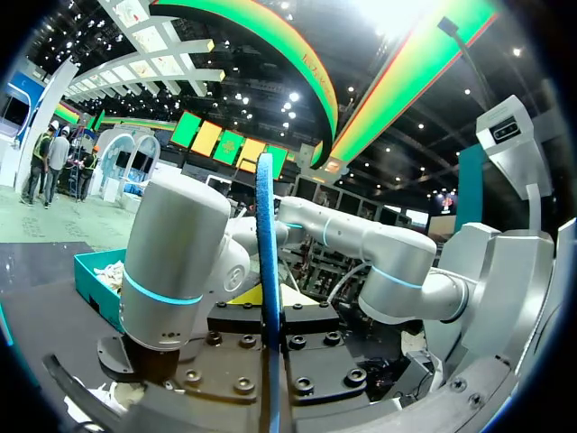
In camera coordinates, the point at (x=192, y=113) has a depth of 19.8 feet.
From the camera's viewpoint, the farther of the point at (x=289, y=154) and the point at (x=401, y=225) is the point at (x=289, y=154).
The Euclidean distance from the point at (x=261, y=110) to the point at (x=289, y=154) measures 6.7 feet.
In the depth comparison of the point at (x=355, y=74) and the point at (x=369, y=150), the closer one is the point at (x=355, y=74).
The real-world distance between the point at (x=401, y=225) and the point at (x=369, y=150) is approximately 15.5 feet.
